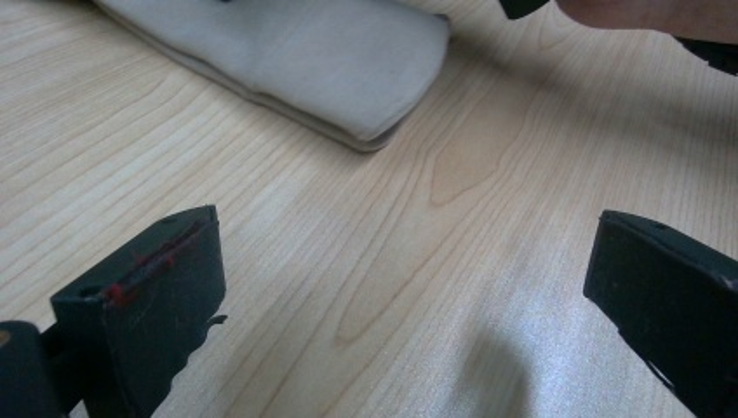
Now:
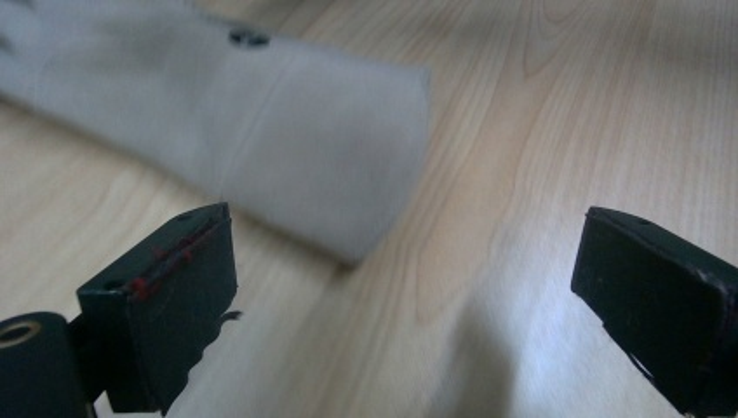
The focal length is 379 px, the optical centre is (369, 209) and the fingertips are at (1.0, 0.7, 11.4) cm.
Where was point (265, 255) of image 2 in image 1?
[290, 147]
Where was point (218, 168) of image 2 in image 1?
[258, 59]
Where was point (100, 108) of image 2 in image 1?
[166, 17]
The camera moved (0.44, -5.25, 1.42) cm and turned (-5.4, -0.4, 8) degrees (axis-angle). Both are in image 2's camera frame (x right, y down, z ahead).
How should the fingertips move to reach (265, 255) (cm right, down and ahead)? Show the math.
Same point in image 1: (290, 147)
Lens distortion: small
Corrected for the turn = (290, 147) rotated by (5.4, 0.4, -8) degrees = (281, 122)
Shift in y = 122 − 255 = -133 px
Pixels from centre = 122 − 209 = -87 px
Depth = (focal length × move down − pixels from centre × move ahead) / shift = (379 × (-5.25) − (-87) × 1.42) / (-133) = (-1989.75 − (-123.54)) / (-133) = -1866.21 / (-133) = 14.0 cm
Right of the camera = (x − centre x) × depth / focal length = (265 − 369) × 14.0 / 379 = -3.8 cm
Down from the camera = (y − centre y) × depth / focal length = (255 − 209) × 14.0 / 379 = 1.7 cm
Offset = (right, down, depth) − fingertips = (-3.8, 1.7, 14.0) − (1.0, 0.7, 11.4) = (-4.8, 1.0, 2.6) cm
Would the fingertips close on that exact spot? no
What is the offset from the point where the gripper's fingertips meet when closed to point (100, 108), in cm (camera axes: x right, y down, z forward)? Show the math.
Same point in image 1: (166, 17)
Lens distortion: small
Corrected for the turn = (166, 17) rotated by (5.4, 0.4, -8) degrees = (131, 3)
Shift in y = 3 − 108 = -105 px
Pixels from centre = 3 − 209 = -206 px
Depth = (focal length × move down − pixels from centre × move ahead) / shift = (379 × (-5.25) − (-206) × 1.42) / (-105) = (-1989.75 − (-292.52)) / (-105) = -1697.23 / (-105) = 16.2 cm
Right of the camera = (x − centre x) × depth / focal length = (100 − 369) × 16.2 / 379 = -11.5 cm
Down from the camera = (y − centre y) × depth / focal length = (108 − 209) × 16.2 / 379 = -4.3 cm
Offset = (right, down, depth) − fingertips = (-11.5, -4.3, 16.2) − (1.0, 0.7, 11.4) = (-12.5, -5.0, 4.8) cm
Would the fingertips close on that exact spot? no
